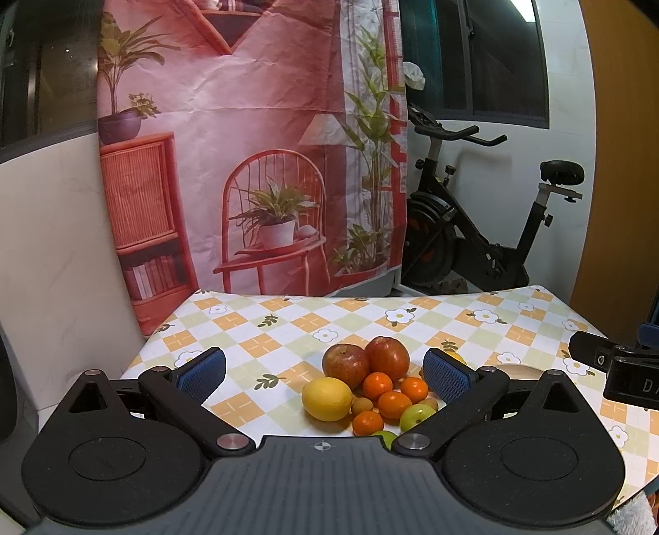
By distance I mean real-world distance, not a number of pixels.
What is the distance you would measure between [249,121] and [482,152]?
1231mm

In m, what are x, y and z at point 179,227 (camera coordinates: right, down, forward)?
(-0.415, -0.147, 0.816)

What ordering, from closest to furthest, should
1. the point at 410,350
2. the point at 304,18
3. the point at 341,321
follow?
the point at 410,350, the point at 341,321, the point at 304,18

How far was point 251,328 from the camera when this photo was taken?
1.859 feet

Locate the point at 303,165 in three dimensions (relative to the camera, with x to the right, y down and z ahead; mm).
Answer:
(-68, -397, 1032)

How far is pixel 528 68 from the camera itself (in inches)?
41.19

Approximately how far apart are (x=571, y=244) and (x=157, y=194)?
1.736 m

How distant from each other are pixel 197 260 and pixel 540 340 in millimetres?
913

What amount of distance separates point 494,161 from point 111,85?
1.676m

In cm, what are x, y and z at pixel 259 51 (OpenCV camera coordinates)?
(-20.4, -72.4, 77.3)

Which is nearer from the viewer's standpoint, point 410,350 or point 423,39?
point 410,350

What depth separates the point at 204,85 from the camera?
2.354 feet

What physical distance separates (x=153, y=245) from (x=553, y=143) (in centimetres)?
170.5

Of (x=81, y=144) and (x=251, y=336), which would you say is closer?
(x=251, y=336)

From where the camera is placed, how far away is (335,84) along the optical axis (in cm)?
99.4

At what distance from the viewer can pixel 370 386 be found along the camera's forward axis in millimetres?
379

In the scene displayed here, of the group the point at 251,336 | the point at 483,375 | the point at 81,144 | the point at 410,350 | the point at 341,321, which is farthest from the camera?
the point at 81,144

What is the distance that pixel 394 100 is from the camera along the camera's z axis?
3.945ft

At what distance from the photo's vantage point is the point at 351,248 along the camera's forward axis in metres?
1.314

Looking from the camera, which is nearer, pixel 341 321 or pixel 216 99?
pixel 341 321

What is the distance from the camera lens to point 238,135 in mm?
845

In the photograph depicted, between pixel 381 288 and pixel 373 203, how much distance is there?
1.469 ft

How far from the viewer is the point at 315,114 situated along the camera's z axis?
99.0 cm
